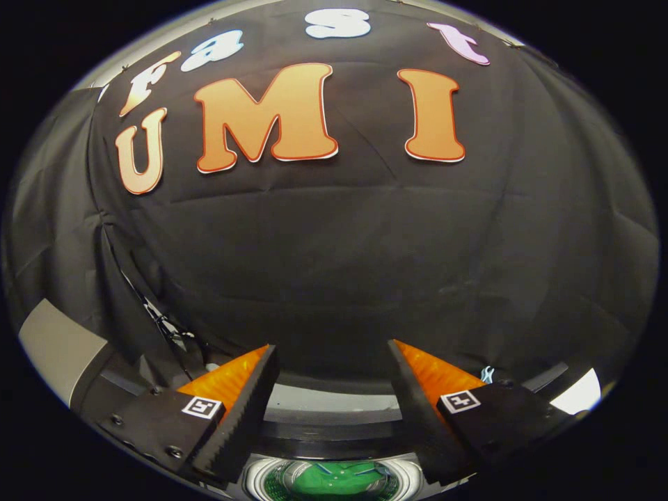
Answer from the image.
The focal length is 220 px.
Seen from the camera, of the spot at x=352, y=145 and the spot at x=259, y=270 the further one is the spot at x=259, y=270.
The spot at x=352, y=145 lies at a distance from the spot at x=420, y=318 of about six hundred twenty-one millimetres.
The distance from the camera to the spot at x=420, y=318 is six hundred seventy millimetres.
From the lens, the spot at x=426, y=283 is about six hundred one millimetres away.
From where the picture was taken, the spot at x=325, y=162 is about four hundred seventy-two millimetres away.
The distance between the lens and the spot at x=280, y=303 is six hundred ninety-seven millimetres.
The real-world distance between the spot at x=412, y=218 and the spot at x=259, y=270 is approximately four hundred fifty-nine millimetres.
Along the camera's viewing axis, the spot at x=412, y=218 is five hundred eighteen millimetres out.
